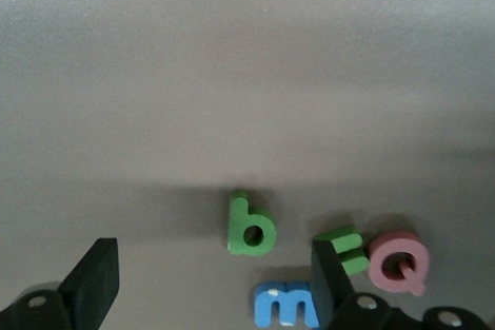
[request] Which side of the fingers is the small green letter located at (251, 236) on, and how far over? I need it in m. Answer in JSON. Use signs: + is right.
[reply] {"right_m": 0.016}
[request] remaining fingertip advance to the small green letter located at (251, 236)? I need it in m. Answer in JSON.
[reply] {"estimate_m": 0.050}
